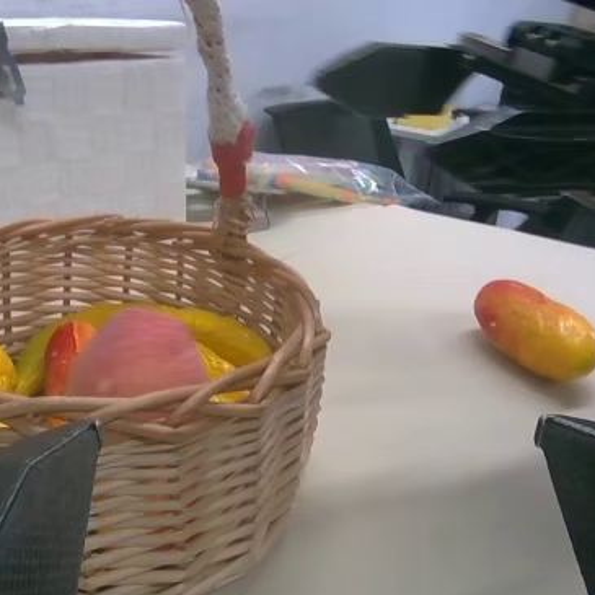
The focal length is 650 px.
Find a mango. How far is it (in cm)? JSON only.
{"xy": [535, 330], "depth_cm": 42.4}
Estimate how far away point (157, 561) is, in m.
0.228
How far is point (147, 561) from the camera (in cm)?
22.7
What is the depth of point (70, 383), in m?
0.279
